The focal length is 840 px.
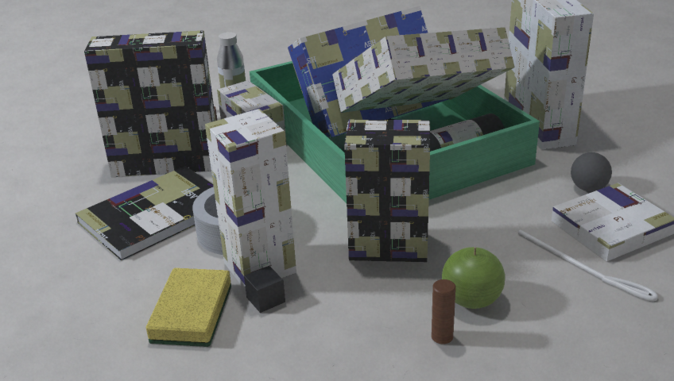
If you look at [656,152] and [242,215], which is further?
[656,152]

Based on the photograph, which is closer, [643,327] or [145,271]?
[643,327]

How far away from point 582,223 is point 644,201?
0.107m

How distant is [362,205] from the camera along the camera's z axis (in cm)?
104.3

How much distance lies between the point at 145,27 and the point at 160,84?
0.667 metres

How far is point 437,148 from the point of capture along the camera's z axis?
4.035 feet

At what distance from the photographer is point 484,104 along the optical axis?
4.404 ft

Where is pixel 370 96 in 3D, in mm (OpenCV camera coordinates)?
(49, -135, 1199)

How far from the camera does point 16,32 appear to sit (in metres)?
1.831

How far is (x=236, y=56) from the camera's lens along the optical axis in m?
1.429

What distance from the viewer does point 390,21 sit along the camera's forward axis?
1.328 metres

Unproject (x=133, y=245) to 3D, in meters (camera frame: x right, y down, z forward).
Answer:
(-0.272, 0.074, 1.118)

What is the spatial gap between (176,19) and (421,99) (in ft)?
2.549

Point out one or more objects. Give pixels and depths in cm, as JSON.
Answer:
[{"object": "box", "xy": [613, 221], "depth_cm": 110.3}]

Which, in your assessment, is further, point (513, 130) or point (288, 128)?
point (288, 128)

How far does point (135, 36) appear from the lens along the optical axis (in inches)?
48.12

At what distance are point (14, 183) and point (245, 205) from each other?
0.497 m

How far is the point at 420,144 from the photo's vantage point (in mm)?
992
